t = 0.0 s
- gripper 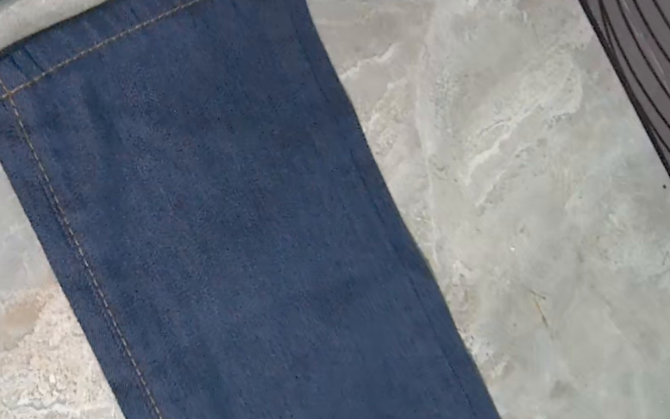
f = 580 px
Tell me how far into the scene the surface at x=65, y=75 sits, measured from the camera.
230 millimetres
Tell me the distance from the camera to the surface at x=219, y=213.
271 millimetres
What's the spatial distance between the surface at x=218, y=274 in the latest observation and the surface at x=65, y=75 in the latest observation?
110 millimetres
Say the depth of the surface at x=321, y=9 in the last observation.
301 millimetres
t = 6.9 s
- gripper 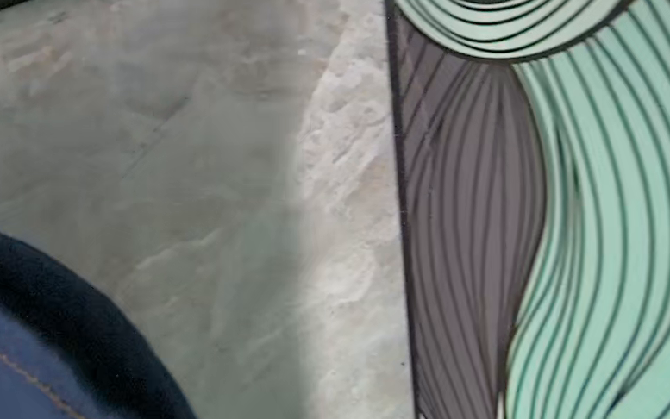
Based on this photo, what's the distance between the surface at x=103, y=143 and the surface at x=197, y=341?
119 millimetres
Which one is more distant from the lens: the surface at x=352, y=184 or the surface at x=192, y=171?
the surface at x=352, y=184
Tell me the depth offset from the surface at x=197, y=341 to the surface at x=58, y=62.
-97 millimetres
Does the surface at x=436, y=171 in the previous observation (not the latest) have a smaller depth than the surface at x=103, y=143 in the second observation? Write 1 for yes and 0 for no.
0
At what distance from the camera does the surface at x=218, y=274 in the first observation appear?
270 millimetres
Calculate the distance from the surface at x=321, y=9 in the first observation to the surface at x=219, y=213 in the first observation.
113 millimetres
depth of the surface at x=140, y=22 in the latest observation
226 millimetres
